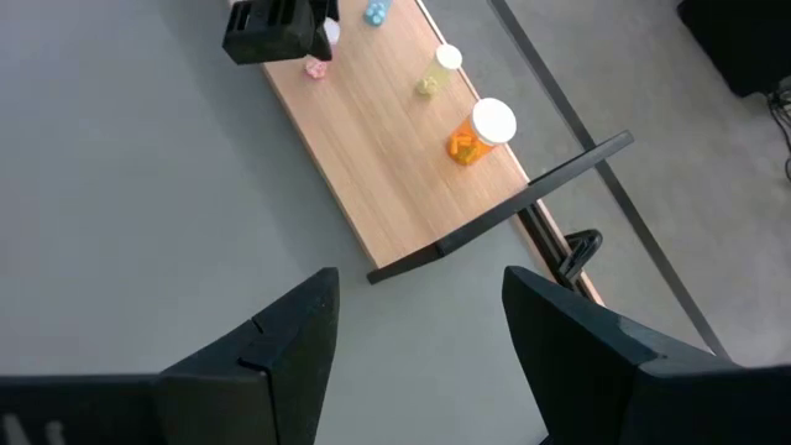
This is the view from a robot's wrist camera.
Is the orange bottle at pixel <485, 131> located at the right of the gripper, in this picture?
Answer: Yes.
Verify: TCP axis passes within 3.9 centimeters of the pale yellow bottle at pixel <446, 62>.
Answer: No.
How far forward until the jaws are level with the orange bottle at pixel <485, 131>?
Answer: I'd say 27 centimeters.
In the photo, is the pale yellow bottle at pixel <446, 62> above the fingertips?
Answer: Yes.
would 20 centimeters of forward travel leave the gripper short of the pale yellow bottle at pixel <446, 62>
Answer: Yes.
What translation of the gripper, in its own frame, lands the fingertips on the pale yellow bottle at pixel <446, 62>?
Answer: Move the gripper 4 centimeters to the right, 6 centimeters up and 31 centimeters forward.
